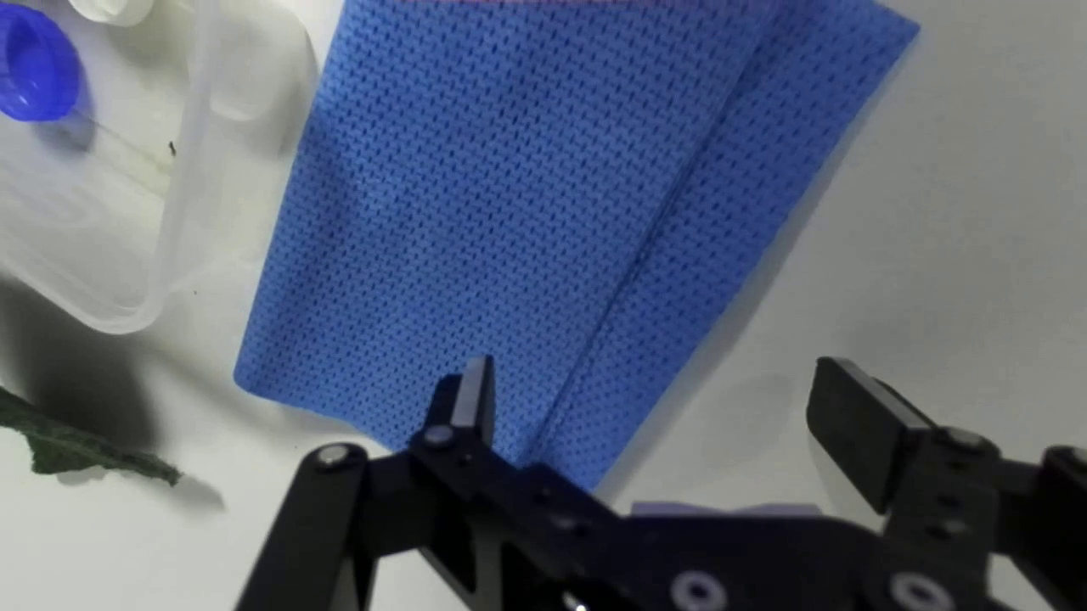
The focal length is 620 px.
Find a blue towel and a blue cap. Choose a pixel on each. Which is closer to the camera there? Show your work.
Blue towel: pixel (544, 213), depth ≈ 17.9 cm
Blue cap: pixel (38, 69), depth ≈ 22.8 cm
Compare the depths: 17.9 < 22.8
Closer to the camera: blue towel
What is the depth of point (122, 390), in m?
0.284
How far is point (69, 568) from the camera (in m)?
0.345
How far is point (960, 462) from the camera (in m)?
0.108
